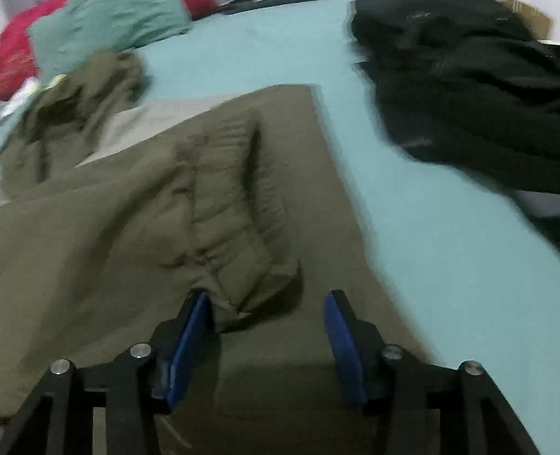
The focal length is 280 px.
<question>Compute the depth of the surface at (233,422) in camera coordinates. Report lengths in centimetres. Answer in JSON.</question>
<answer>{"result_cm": 9.7}</answer>
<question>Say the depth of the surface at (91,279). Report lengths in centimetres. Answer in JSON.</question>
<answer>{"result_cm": 11.8}</answer>
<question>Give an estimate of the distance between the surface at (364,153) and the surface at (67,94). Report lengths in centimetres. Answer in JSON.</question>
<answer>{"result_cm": 36.7}</answer>
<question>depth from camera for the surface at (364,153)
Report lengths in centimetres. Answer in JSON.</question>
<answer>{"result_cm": 22.7}</answer>
